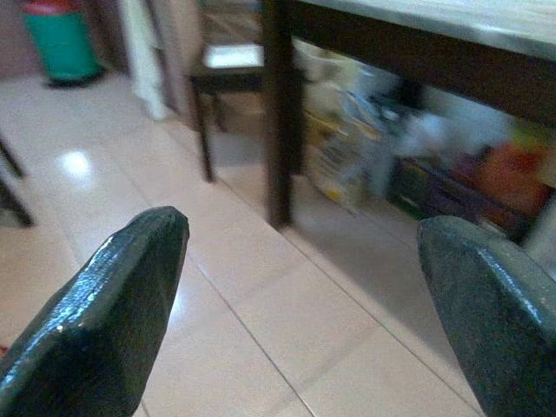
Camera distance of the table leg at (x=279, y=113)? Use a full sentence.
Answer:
The table leg at (x=279, y=113) has a depth from the camera of 87 cm.
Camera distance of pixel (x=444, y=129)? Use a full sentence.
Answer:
Pixel (x=444, y=129) has a depth from the camera of 105 cm.
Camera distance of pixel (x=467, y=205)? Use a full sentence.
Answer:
Pixel (x=467, y=205) has a depth from the camera of 101 cm.
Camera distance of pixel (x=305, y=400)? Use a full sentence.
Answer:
Pixel (x=305, y=400) has a depth from the camera of 77 cm.
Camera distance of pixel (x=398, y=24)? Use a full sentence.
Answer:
Pixel (x=398, y=24) has a depth from the camera of 51 cm.
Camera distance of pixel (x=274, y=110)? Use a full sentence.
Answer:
Pixel (x=274, y=110) has a depth from the camera of 87 cm.
